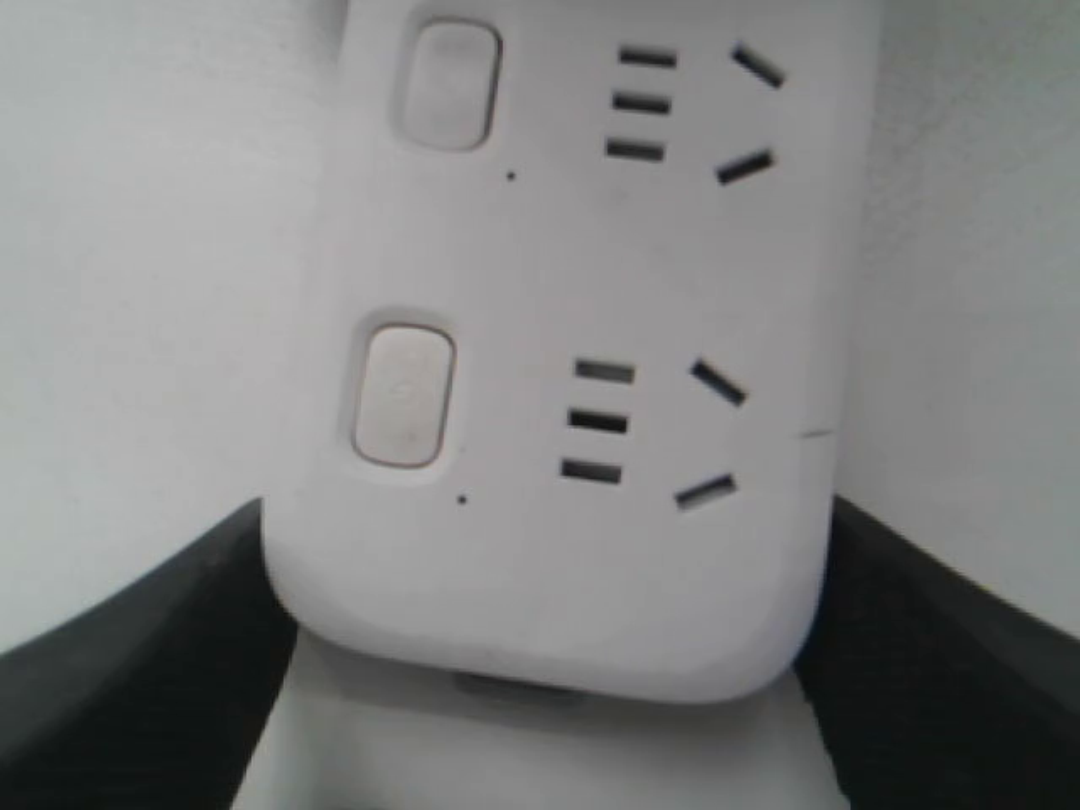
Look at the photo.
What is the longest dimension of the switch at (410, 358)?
0.017m
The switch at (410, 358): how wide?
0.011m
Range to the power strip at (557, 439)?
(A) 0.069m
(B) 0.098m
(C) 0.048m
(B)
